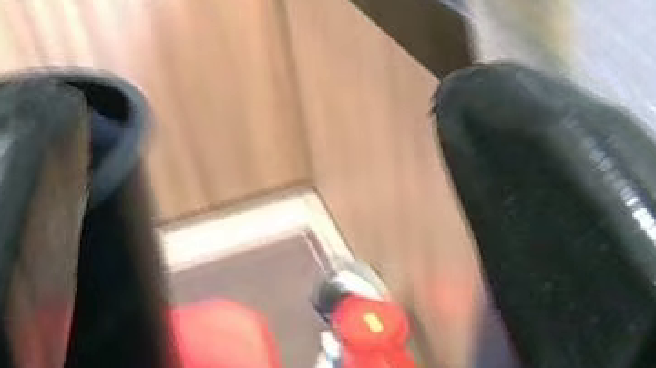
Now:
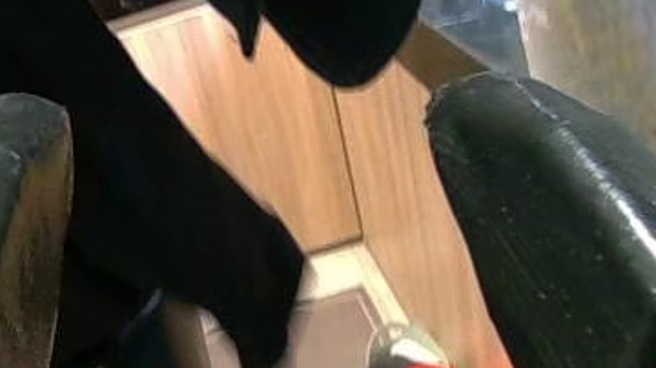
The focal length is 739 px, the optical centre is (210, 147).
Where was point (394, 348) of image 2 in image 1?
[338, 281]
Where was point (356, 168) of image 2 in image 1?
[306, 113]
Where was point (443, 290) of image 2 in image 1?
[387, 225]
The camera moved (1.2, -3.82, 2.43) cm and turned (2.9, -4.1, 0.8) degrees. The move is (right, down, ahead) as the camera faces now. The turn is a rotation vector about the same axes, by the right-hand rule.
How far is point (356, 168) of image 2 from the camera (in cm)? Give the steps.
In image 1: (306, 113)
Lens distortion: small
Corrected for the turn = (306, 113) rotated by (-2.9, 4.1, -0.8) degrees = (360, 149)
Disparity in y = 149 - 168 = -19 px
Pixels from centre = 149 - 147 = 2 px
Depth = (focal length * move down - pixels from centre * move ahead) / disparity = (739 * (-3.82) - 2 * 2.43) / (-19) = (-2822.98 - 4.86) / (-19) = -2827.84 / (-19) = 148.8 cm
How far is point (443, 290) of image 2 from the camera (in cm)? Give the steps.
In image 1: (387, 225)
Lens distortion: small
Corrected for the turn = (387, 225) rotated by (-2.9, 4.1, -0.8) degrees = (447, 262)
Disparity in y = 262 - 290 = -28 px
Pixels from centre = 262 - 147 = 115 px
Depth = (focal length * move down - pixels from centre * move ahead) / disparity = (739 * (-3.82) - 115 * 2.43) / (-28) = (-2822.98 - 279.45) / (-28) = -3102.43 / (-28) = 110.8 cm
